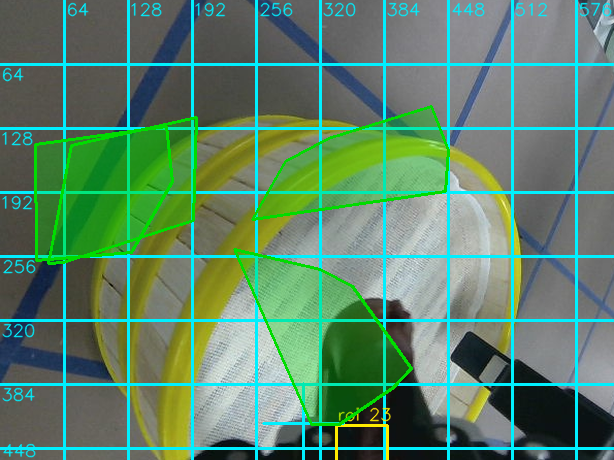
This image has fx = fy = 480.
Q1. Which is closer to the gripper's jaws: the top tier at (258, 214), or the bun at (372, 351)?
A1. the bun

